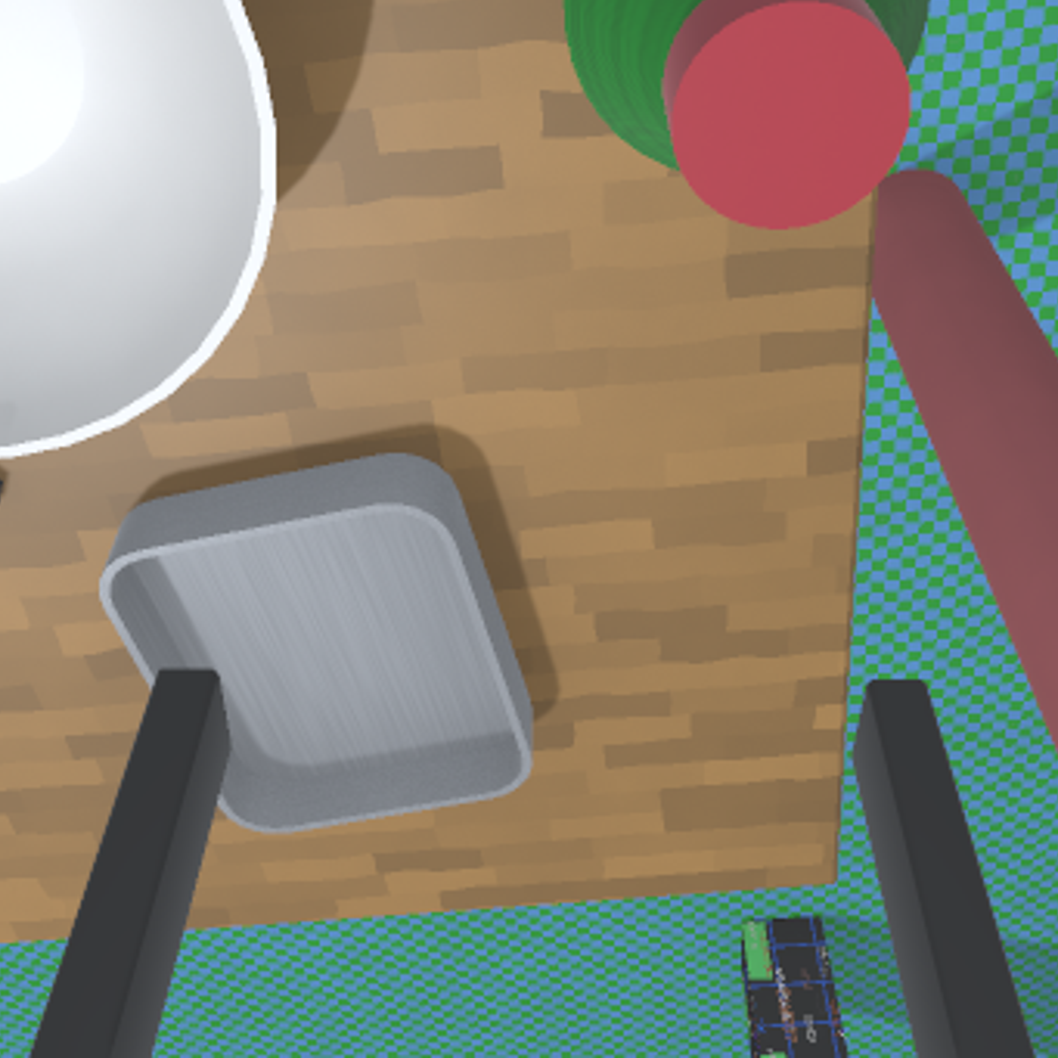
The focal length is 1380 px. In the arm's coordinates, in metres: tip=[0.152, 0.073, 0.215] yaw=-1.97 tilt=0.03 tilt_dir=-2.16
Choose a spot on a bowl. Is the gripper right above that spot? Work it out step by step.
Bowl: pixel (4, 153)
Going straight down, the gripper lands at: (533, 12)
Gap right in the image ≈ -0.120 m
Gap up in the image ≈ -0.032 m
Image right, in the arm's axes = (cos(yaw), sin(yaw)) = (cos(-1.97), sin(-1.97)) = (-0.389, -0.921)
Image up, in the arm's axes = (-sin(yaw), cos(yaw)) = (0.921, -0.389)
Move = gap right × image right + gap up × image up = -0.120 × (-0.389, -0.921) + (-0.032) × (0.921, -0.389) = (0.017, 0.123) m
Target = tip + move = (0.152, 0.073) + (0.017, 0.123) = (0.169, 0.196) m
Distance to move = √(0.017² + 0.123²) = 0.124 m
Lined up (within 0.02 m)? 0.124 ≥ 0.02, so no
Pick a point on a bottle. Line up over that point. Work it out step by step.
Bottle: pixel (749, 26)
Going straight down, the gripper lands at: (533, 12)
Gap right in the image ≈ 0.024 m
Gap up in the image ≈ 0.045 m
Image right, in the arm's axes = (cos(yaw), sin(yaw)) = (cos(-1.97), sin(-1.97)) = (-0.389, -0.921)
Image up, in the arm's axes = (-sin(yaw), cos(yaw)) = (0.921, -0.389)
Move = gap right × image right + gap up × image up = 0.024 × (-0.389, -0.921) + 0.045 × (0.921, -0.389) = (0.032, -0.040) m
Target = tip + move = (0.152, 0.073) + (0.032, -0.040) = (0.184, 0.033) m
Distance to move = √(0.032² + (-0.040)²) = 0.051 m
Already lined up (within 0.02 m)? 0.051 ≥ 0.02, so no
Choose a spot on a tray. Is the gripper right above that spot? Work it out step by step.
Tray: pixel (330, 640)
Going straight down, the gripper lands at: (533, 12)
Gap right in the image ≈ -0.059 m
Gap up in the image ≈ -0.185 m
Image right, in the arm's axes = (cos(yaw), sin(yaw)) = (cos(-1.97), sin(-1.97)) = (-0.389, -0.921)
Image up, in the arm's axes = (-sin(yaw), cos(yaw)) = (0.921, -0.389)
Move = gap right × image right + gap up × image up = -0.059 × (-0.389, -0.921) + (-0.185) × (0.921, -0.389) = (-0.147, 0.126) m
Target = tip + move = (0.152, 0.073) + (-0.147, 0.126) = (0.005, 0.199) m
Distance to move = √((-0.147)² + 0.126²) = 0.194 m
Lined up (within 0.02 m)? 0.194 ≥ 0.02, so no
